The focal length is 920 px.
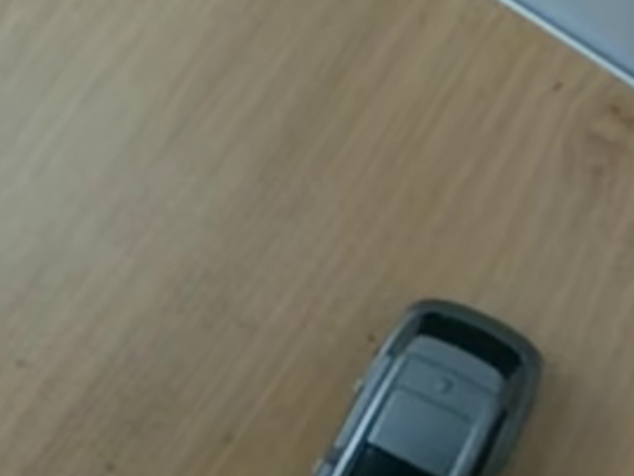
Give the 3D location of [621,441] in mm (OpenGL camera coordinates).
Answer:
(52, -35, -151)

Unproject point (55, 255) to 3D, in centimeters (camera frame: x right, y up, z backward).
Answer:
(-4.5, -0.4, -17.1)

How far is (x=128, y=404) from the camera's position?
0.16 meters

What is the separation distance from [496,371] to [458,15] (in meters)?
0.07

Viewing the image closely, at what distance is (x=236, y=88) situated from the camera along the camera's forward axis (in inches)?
6.81

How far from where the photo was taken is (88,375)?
166mm

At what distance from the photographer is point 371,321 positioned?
6.34 inches

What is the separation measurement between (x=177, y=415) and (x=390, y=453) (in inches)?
1.73

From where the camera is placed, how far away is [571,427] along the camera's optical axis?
0.15 metres

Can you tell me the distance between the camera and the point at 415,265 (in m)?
0.16

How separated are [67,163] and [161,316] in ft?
0.11

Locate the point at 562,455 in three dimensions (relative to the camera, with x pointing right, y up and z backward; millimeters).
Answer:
(42, -38, -152)

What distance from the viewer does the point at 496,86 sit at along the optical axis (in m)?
0.17

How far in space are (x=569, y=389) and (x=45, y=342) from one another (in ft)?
0.30

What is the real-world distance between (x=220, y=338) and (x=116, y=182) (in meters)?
0.03

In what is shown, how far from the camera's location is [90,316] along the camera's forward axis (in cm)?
16.8

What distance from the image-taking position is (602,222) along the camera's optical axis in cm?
15.9

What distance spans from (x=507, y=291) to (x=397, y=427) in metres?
0.04
